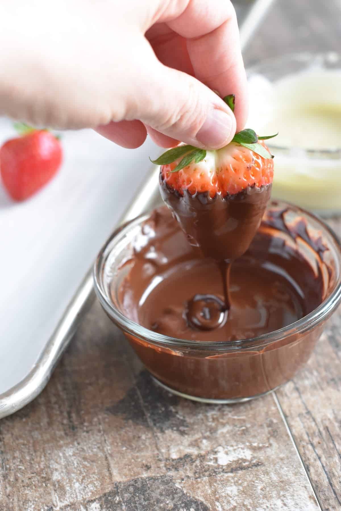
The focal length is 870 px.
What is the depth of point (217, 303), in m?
0.390
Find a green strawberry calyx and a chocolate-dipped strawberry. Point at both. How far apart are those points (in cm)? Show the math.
Green strawberry calyx: pixel (200, 154), depth ≈ 32.8 cm
Chocolate-dipped strawberry: pixel (219, 194), depth ≈ 33.0 cm
Difference across the image ≈ 1.7 cm
Depth difference = 33.0 − 32.8 = 0.2 cm
Total distance = √(difference across the image² + depth difference²) = √(1.7² + 0.2²) = 1.7 cm
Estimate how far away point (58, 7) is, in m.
0.276
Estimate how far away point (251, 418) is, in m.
0.365
